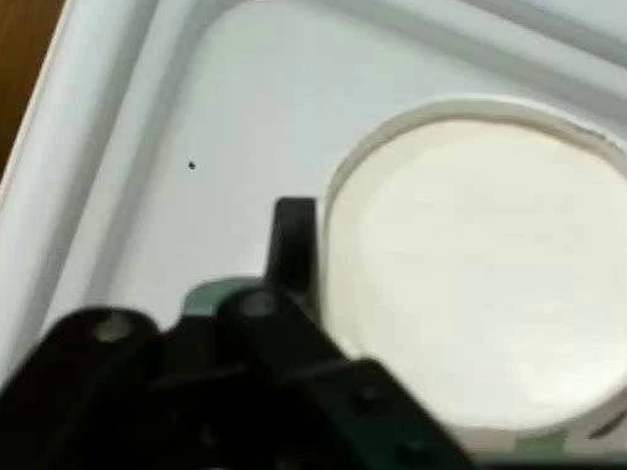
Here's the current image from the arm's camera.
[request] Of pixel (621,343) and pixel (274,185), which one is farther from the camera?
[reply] pixel (274,185)
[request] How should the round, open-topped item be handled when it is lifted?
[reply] It should be gripped gently by its rim or side and kept level while it is lifted.
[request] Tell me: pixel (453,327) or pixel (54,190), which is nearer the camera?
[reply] pixel (453,327)
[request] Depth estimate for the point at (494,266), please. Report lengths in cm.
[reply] 15
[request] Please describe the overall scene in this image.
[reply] A round, cream-coloured container sits in a white tray with raised edges, and a black gripper reaches in from the lower left. A small dark speck is visible on the tray's surface, and a brown surface appears in the upper left corner.
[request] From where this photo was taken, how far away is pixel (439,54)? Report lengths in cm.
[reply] 28
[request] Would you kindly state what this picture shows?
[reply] The picture shows a black gripper beside a pale, round, open-topped container in a white tray.
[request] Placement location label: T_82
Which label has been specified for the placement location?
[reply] The specified placement location label is T_82.
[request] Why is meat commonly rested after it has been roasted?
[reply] Resting allows the juices to redistribute so that the meat remains moist when it is carved.
